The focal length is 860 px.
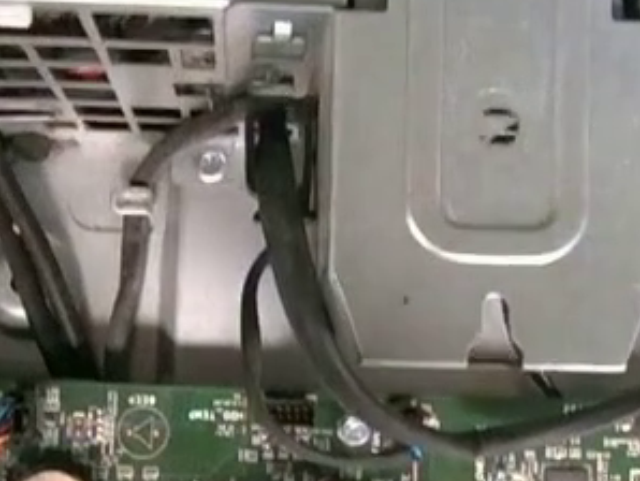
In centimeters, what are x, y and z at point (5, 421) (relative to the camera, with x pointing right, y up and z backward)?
(-6.8, -3.9, -17.7)

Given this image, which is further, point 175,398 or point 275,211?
point 175,398

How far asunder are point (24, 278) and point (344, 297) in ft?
0.369

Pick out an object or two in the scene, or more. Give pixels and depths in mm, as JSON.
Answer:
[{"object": "grey metal bracket", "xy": [492, 162], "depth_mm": 129}]

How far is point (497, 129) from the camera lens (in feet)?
0.427

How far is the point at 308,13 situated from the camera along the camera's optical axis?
13.2cm

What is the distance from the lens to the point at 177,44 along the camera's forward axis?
148mm

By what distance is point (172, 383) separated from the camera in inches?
8.38

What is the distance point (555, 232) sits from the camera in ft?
0.424

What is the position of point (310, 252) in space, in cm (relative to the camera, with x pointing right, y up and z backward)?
(-0.2, -0.2, -13.7)

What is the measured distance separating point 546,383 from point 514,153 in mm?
99

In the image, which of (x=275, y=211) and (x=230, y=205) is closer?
(x=275, y=211)

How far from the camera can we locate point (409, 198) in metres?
0.127

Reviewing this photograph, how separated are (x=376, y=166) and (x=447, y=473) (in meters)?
0.105

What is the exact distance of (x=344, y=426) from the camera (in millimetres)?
202

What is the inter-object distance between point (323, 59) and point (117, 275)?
105 mm

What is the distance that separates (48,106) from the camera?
0.187 metres

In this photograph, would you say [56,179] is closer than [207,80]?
No
